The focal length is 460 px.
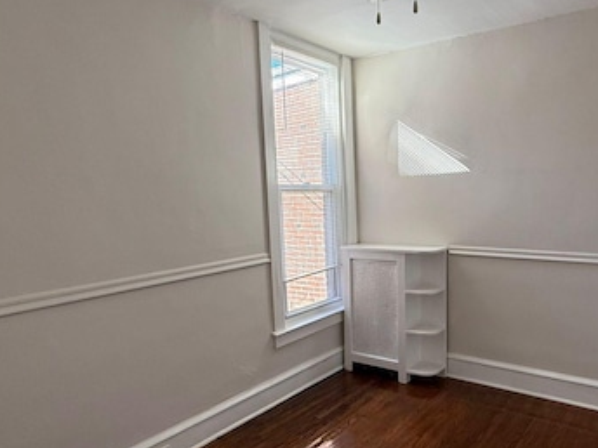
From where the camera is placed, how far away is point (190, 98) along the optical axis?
8.43 feet

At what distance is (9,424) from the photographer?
200 centimetres

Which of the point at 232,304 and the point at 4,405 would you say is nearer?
the point at 4,405

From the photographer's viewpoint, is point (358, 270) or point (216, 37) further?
point (358, 270)

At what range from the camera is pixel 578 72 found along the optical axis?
2.45 meters

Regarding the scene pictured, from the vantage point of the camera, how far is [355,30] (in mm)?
2923

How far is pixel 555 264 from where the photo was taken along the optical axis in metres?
2.62

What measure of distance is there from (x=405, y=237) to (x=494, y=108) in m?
1.10

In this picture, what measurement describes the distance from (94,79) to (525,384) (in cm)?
295

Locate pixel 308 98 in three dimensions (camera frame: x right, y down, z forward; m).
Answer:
(0.09, -0.88, 3.30)

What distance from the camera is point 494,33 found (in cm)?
278

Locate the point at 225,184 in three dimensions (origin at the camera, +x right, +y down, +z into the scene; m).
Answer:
(-0.39, -0.22, 2.73)

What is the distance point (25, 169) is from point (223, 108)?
3.39ft

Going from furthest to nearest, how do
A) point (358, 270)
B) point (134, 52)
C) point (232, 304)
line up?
point (358, 270) > point (232, 304) > point (134, 52)

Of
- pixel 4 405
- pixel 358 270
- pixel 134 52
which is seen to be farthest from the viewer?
pixel 358 270

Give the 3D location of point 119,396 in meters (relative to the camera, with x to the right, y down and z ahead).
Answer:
(-0.81, 0.81, 2.31)

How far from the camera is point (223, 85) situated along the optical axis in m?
2.71

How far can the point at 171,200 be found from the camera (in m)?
2.50

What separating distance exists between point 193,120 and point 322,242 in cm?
132

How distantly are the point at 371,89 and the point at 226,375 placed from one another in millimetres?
2223

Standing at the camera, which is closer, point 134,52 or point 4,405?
point 4,405

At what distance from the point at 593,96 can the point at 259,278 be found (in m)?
2.26

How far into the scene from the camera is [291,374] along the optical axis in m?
3.12
